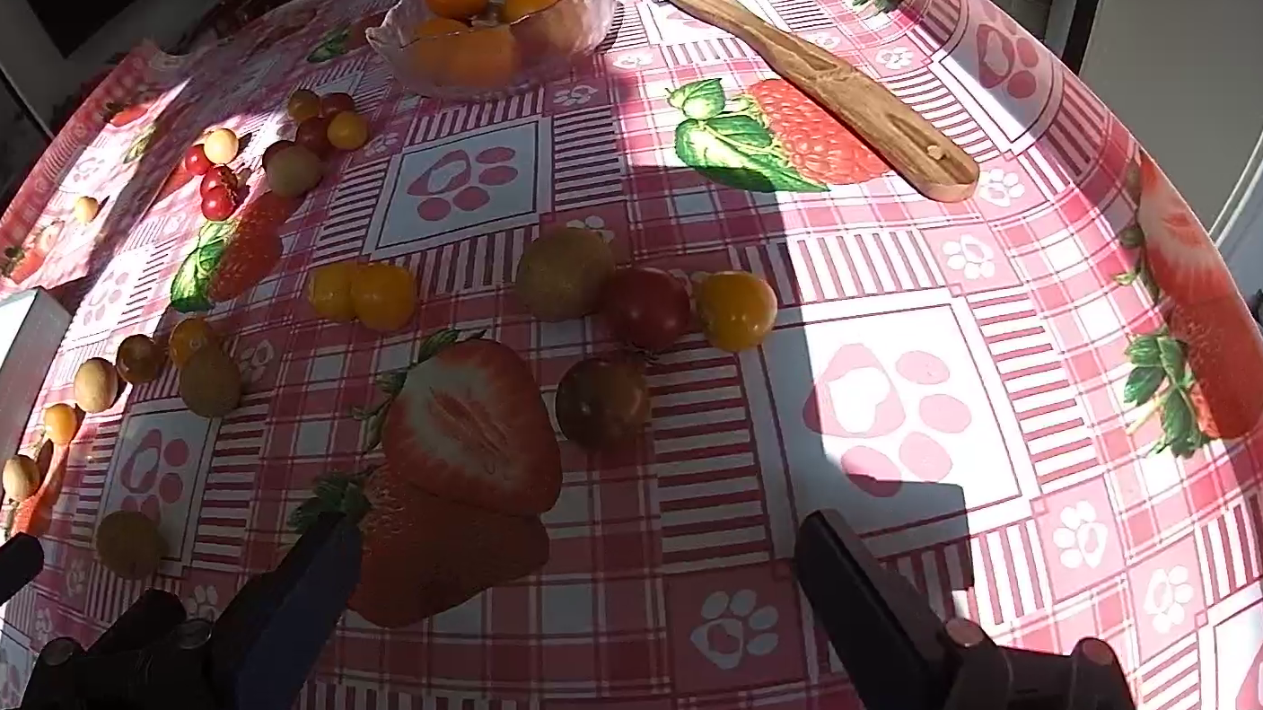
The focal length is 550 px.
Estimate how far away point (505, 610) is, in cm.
12.0
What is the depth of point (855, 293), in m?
0.14
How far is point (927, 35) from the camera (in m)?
0.18
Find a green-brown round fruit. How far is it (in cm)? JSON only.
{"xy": [129, 542], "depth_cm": 13.3}
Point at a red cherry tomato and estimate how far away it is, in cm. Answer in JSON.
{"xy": [643, 303], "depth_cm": 13.6}
